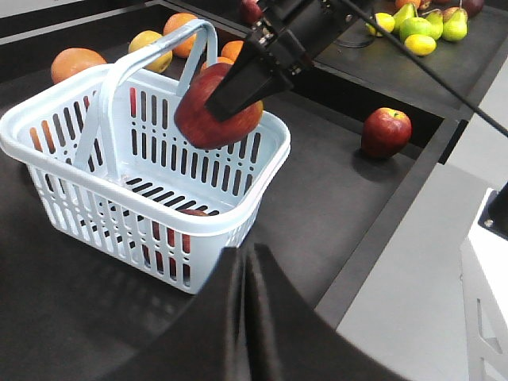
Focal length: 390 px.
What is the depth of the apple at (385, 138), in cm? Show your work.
Actual size ≈ 8.0 cm
Opposite edges: (383, 157), (389, 108)
Apparent size = √((389 - 383)² + (157 - 108)²) = 49 px
Depth = focal length × actual size / apparent size = 390 × 8.0 / 49 = 63.7 cm
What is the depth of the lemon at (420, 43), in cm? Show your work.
Actual size ≈ 6.6 cm
Opposite edges: (412, 35), (430, 53)
Apparent size = √((430 - 412)² + (53 - 35)²) = 25 px
Depth = focal length × actual size / apparent size = 390 × 6.6 / 25 = 103.0 cm
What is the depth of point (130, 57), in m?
0.309
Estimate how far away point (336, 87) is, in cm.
75.2
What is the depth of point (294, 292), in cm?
8.8
